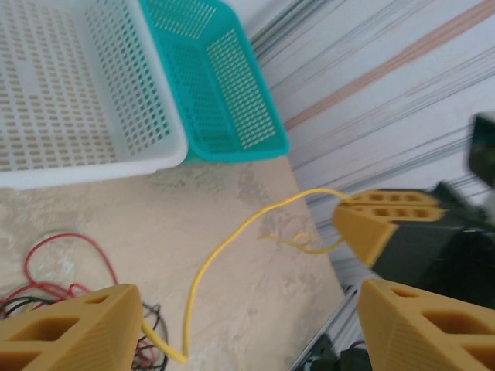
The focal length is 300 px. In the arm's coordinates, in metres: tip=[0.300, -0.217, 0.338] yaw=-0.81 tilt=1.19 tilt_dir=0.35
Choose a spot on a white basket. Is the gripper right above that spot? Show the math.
White basket: pixel (88, 108)
Where the gripper would land: (10, 345)
Offset right in the picture ≈ -0.014 m (measured in the arm's xy plane; from this camera angle, the point appears right of the landing spot)
Offset up in the picture ≈ 0.298 m
Picture right, in the arm's axes = (cos(yaw), sin(yaw)) = (cos(-0.81), sin(-0.81)) = (0.689, -0.724)
Picture up, in the arm's axes = (-sin(yaw), cos(yaw)) = (0.724, 0.689)
Move = offset right × picture right + offset up × picture up = -0.014 × (0.689, -0.724) + 0.298 × (0.724, 0.689) = (0.206, 0.215) m
Goal = tip + move = (0.300, -0.217) + (0.206, 0.215) = (0.506, -0.002) m
Distance to move = √(0.206² + 0.215²) = 0.298 m
Lined up (within 0.02 m)? 0.298 ≥ 0.02, so no
